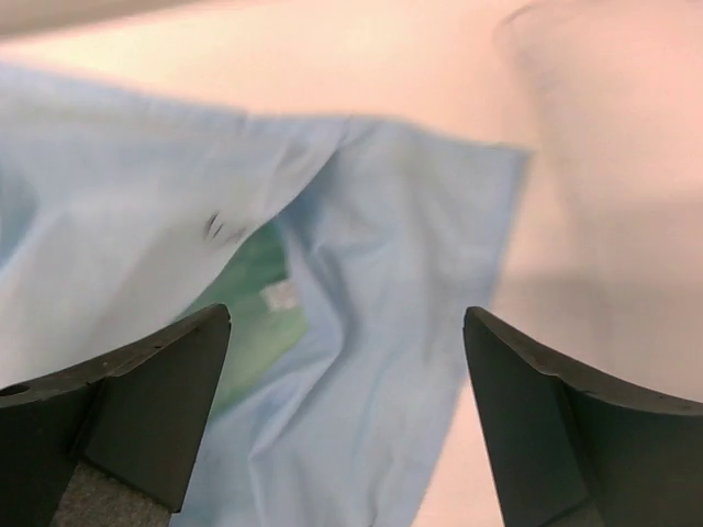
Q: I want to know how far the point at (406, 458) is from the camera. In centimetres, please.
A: Roughly 36.2 centimetres from the viewpoint.
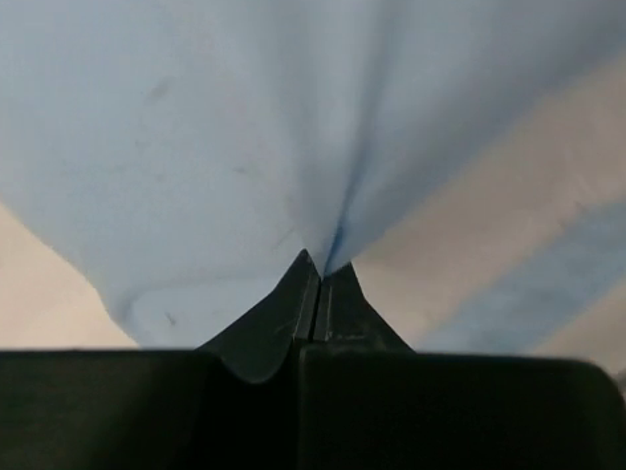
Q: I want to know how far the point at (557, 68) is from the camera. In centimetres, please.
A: Roughly 28.0 centimetres from the viewpoint.
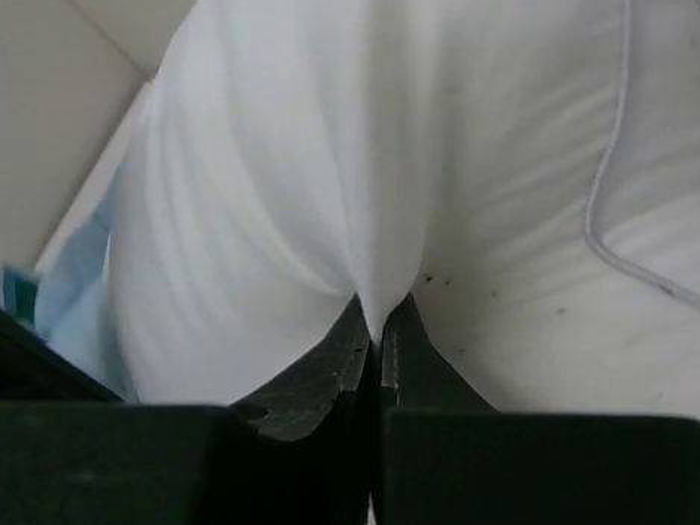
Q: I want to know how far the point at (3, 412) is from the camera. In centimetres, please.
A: Roughly 3.7 centimetres from the viewpoint.
